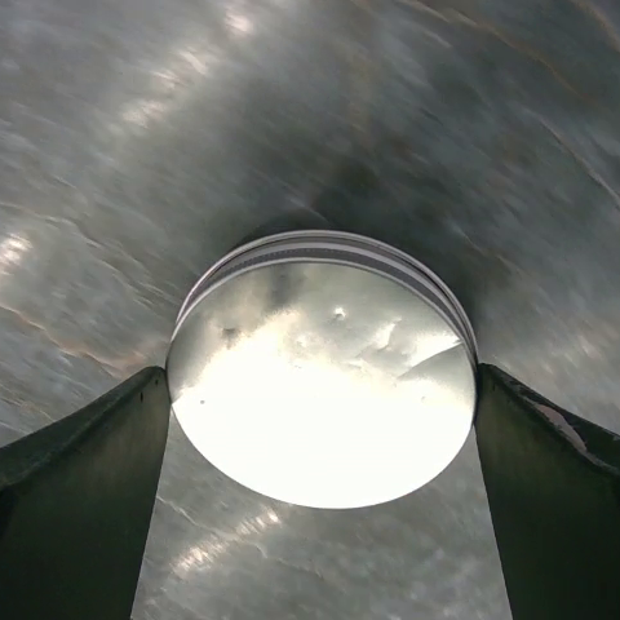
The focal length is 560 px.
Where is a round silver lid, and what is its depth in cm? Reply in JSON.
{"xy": [320, 358], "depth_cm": 13.7}
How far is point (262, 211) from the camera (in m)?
0.14
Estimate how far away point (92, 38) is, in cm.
12.4
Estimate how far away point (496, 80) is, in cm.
12.2
